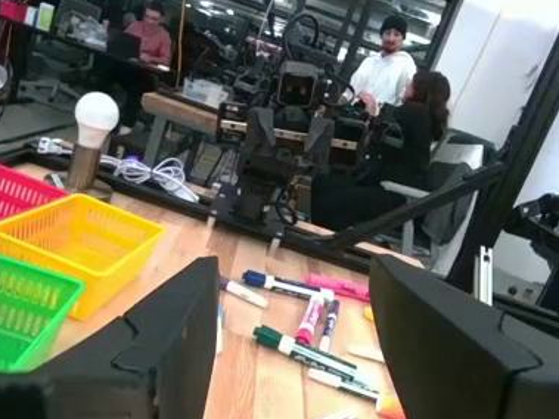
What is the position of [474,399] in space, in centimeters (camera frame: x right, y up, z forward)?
(2.7, -2.7, 6.9)

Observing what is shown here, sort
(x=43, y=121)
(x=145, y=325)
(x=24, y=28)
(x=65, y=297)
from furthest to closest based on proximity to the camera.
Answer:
(x=43, y=121)
(x=24, y=28)
(x=65, y=297)
(x=145, y=325)

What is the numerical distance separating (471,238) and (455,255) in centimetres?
7.6

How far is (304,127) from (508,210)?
1.228 ft

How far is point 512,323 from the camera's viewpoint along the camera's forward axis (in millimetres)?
74

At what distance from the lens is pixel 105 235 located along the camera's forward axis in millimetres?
530

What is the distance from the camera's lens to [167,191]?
79.6cm

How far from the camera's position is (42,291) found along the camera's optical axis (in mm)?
361

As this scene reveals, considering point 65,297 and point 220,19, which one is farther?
point 220,19

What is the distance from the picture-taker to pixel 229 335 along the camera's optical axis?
18.84 inches

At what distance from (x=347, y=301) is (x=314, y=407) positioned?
9.80 inches

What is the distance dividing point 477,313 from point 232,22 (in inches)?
161.76

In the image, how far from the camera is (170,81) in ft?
11.540

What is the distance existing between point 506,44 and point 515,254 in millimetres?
1634

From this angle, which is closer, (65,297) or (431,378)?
(431,378)

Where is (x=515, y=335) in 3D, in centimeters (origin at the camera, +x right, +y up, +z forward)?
(3.4, -1.8, 7.0)

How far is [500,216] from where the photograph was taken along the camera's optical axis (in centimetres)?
76.1

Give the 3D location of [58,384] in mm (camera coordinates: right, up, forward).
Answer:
(-17, -13, 36)

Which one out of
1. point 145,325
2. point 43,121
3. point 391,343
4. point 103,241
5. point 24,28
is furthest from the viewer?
point 43,121

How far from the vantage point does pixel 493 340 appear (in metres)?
0.069

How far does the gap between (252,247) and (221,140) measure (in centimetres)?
18.8

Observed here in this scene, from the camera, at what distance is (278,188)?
0.755 metres

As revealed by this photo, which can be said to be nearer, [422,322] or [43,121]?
[422,322]
